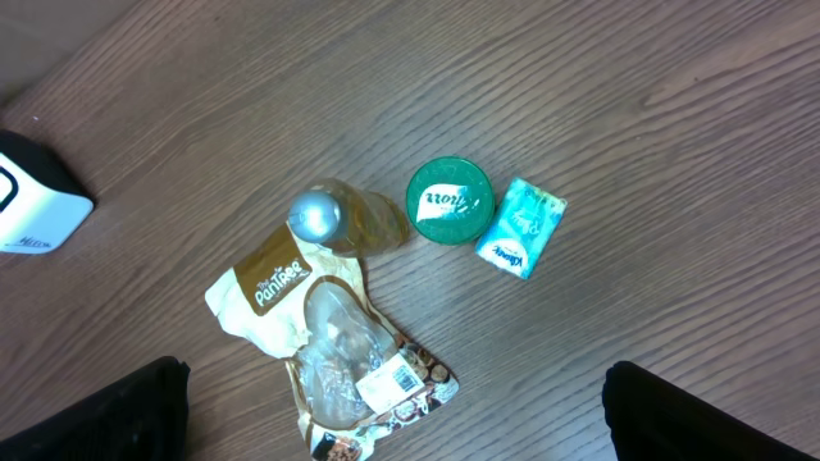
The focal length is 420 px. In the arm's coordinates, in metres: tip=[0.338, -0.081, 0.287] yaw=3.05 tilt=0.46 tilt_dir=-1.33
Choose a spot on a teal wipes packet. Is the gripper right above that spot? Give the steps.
Teal wipes packet: at (514, 241)
Where the gripper would land: (458, 268)
Error right in the image: about 0.049 m
Error up in the image: about 0.027 m
Image right, in the arm's axes = (cos(yaw), sin(yaw)) = (cos(3.05), sin(3.05)) = (-0.996, 0.091)
Image up, in the arm's axes = (-sin(yaw), cos(yaw)) = (-0.091, -0.996)
Move = error right * image right + error up * image up = 0.049 * (-0.996, 0.091) + 0.027 * (-0.091, -0.996) = (-0.051, -0.022) m
New position = tip + move = (0.338, -0.081) + (-0.051, -0.022) = (0.287, -0.103) m
Length of the move = sqrt((-0.051)^2 + (-0.022)^2) = 0.056 m
Lined up (within 0.02 m)? 0.056 >= 0.02, so no
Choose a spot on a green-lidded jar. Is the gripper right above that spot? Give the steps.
Green-lidded jar: at (451, 200)
Where the gripper would land: (458, 268)
Error right in the image: about -0.001 m
Error up in the image: about 0.057 m
Image right, in the arm's axes = (cos(yaw), sin(yaw)) = (cos(3.05), sin(3.05)) = (-0.996, 0.091)
Image up, in the arm's axes = (-sin(yaw), cos(yaw)) = (-0.091, -0.996)
Move = error right * image right + error up * image up = -0.001 * (-0.996, 0.091) + 0.057 * (-0.091, -0.996) = (-0.004, -0.057) m
New position = tip + move = (0.338, -0.081) + (-0.004, -0.057) = (0.334, -0.138) m
Length of the move = sqrt((-0.004)^2 + (-0.057)^2) = 0.057 m
Lined up (within 0.02 m)? 0.057 >= 0.02, so no
